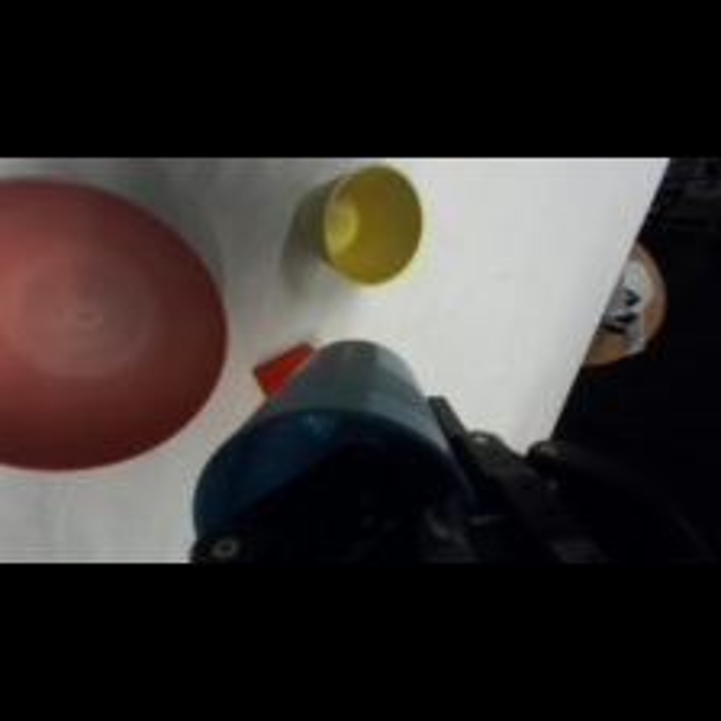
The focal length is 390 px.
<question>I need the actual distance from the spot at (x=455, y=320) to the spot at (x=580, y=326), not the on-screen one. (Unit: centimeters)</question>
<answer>~23.7 centimeters</answer>
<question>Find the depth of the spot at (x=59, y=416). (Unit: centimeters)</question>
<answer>Somewhere near 26.2 centimeters.</answer>
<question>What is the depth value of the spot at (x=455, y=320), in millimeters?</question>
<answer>Somewhere near 435 millimeters.</answer>
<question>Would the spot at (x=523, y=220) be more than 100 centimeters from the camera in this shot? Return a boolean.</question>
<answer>false</answer>
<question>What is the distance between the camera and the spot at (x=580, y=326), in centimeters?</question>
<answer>The camera is 55.2 centimeters from the spot at (x=580, y=326).</answer>
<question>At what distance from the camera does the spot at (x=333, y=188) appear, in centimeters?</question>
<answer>That's 25.1 centimeters.</answer>
